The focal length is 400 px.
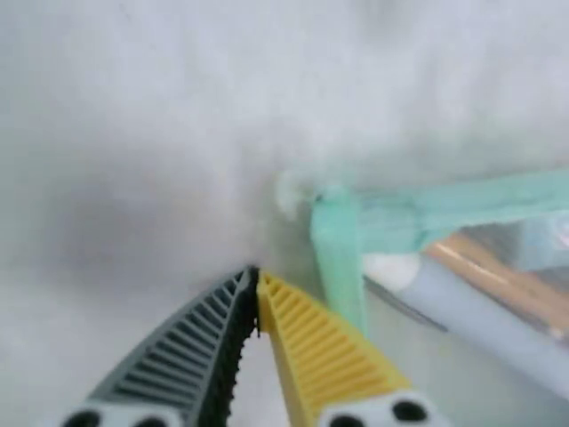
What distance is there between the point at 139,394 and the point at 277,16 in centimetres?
9.5

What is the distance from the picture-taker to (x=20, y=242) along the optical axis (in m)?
0.134

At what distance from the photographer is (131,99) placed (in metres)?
0.113

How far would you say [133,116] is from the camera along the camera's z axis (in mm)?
115

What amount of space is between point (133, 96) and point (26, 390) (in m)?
0.135

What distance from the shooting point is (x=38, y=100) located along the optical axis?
0.370 feet

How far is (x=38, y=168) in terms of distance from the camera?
0.401 feet

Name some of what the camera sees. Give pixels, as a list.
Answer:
- grey pen [481, 320]

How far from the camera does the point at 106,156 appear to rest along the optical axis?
0.120m

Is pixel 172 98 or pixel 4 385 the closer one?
pixel 172 98

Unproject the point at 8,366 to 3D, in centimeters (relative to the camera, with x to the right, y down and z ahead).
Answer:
(-11.1, 6.1, 16.0)

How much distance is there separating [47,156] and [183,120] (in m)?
0.043

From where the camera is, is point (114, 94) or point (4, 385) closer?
point (114, 94)

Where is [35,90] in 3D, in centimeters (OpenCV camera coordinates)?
(-7.0, -3.4, 11.2)

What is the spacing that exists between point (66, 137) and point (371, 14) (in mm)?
92

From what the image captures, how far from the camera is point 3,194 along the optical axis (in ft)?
0.411

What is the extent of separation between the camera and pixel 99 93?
0.112m

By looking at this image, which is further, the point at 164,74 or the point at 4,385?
the point at 4,385
